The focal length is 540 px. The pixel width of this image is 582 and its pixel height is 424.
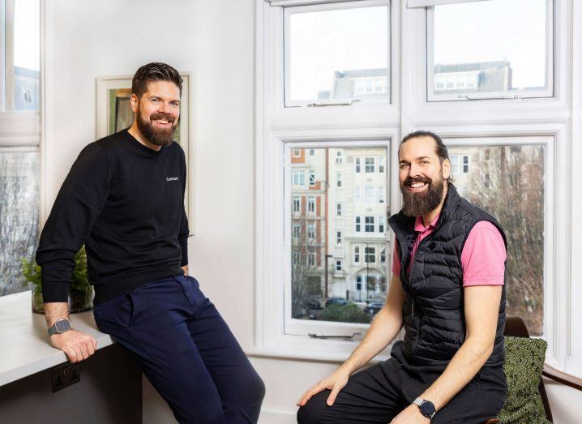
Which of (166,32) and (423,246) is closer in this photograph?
(423,246)

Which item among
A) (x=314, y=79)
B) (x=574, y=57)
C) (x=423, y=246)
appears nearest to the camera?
(x=423, y=246)

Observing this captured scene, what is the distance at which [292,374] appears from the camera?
104 inches

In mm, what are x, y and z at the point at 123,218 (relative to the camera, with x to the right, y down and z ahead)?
(-613, 24, 1961)

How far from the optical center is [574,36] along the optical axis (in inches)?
88.7

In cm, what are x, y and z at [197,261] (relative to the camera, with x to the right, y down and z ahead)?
(-48, 25, 273)

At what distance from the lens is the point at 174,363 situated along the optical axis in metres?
1.92

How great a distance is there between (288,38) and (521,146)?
123 centimetres

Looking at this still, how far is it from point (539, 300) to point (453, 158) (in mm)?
755

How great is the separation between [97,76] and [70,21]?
34 cm

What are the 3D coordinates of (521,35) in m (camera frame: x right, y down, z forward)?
(1.05, -0.80, 2.44)

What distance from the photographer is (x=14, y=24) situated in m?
2.84

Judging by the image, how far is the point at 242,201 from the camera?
2662 mm

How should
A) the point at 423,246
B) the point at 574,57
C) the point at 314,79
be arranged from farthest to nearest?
the point at 314,79 > the point at 574,57 > the point at 423,246

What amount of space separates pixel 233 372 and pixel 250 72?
1.42 m

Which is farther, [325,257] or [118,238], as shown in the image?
[325,257]

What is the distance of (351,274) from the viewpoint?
2.69 m

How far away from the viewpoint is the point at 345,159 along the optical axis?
8.69ft

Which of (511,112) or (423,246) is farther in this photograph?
(511,112)

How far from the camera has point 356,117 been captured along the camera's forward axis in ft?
8.29

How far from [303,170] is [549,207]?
3.75ft

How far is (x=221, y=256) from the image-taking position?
8.86 feet

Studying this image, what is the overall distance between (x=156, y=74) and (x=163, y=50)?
803 millimetres
